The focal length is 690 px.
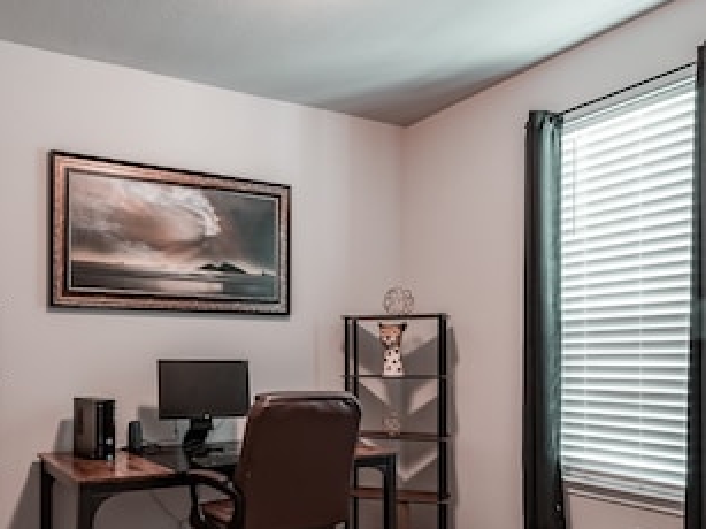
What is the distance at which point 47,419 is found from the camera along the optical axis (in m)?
2.99

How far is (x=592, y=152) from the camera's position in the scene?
3442 millimetres

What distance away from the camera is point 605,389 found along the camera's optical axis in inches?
129

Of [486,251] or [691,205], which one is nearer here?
[691,205]

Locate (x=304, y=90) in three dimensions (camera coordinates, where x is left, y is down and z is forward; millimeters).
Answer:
(288, -935, 3836)

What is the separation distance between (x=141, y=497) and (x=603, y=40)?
3041 mm

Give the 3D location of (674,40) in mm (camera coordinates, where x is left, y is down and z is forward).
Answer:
(-1272, -893, 3107)

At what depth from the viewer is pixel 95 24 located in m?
2.95

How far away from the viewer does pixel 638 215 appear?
10.5 ft

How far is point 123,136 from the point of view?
336 cm

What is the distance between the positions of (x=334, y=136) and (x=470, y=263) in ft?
3.59

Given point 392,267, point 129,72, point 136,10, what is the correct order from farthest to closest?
point 392,267 → point 129,72 → point 136,10

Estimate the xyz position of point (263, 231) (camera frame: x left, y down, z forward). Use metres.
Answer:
(0.51, -0.18, 3.78)

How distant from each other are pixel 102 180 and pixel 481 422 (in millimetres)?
2328

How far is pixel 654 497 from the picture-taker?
300 cm

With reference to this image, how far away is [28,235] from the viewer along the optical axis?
120 inches

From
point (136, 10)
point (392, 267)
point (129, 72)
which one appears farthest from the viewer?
point (392, 267)

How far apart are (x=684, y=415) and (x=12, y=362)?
9.42 ft

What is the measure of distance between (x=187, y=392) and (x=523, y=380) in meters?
1.66

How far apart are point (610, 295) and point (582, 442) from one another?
692mm

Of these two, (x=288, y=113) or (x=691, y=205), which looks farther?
(x=288, y=113)

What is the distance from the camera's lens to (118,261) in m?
3.26

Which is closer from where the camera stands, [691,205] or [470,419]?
[691,205]
